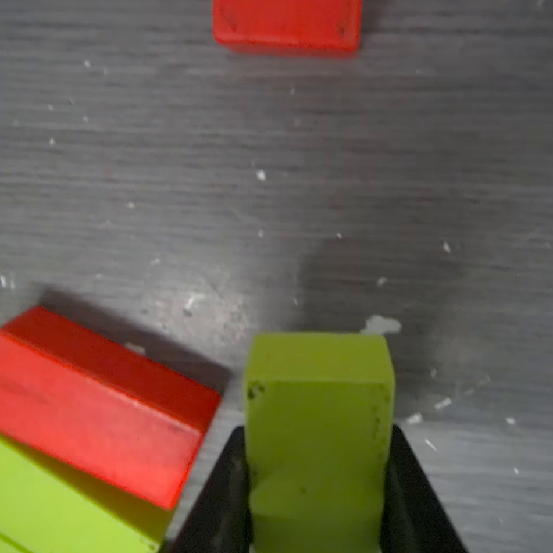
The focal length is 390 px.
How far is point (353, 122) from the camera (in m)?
0.090
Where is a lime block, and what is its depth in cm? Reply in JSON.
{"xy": [318, 382], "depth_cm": 7.4}
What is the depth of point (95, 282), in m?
0.108
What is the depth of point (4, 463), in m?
0.109
